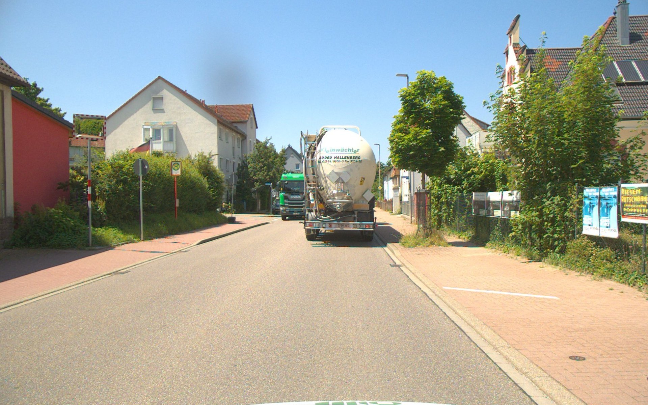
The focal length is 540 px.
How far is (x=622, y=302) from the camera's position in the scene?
7593 millimetres

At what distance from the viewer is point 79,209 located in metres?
18.1

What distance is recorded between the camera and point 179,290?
957 cm

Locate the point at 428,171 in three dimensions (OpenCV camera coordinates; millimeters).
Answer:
(3016, -794, 16529)

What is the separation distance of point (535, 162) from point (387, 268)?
4141 mm

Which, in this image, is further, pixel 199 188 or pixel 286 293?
pixel 199 188

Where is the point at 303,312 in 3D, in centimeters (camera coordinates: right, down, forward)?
(-36, 149, 753)

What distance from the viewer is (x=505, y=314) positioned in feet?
23.7

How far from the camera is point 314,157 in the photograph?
58.3 feet

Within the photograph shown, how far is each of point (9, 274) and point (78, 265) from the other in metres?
10.3

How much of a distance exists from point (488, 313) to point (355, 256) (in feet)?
25.8

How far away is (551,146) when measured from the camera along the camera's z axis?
37.9 feet

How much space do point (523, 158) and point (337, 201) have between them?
6463 mm

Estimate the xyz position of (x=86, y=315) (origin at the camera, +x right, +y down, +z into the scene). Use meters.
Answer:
(-3.33, 1.53, 7.49)

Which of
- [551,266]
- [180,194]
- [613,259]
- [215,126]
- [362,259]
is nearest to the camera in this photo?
[613,259]

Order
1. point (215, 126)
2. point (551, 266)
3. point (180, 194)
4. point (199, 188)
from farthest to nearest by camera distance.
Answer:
point (215, 126)
point (199, 188)
point (180, 194)
point (551, 266)

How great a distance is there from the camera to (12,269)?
146 inches

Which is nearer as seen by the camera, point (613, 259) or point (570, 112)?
point (613, 259)

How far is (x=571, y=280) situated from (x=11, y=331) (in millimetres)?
8670

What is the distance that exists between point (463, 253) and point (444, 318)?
311 inches

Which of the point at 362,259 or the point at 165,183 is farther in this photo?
the point at 165,183

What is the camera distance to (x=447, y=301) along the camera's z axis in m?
8.44

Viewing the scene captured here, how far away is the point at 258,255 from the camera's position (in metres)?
15.0
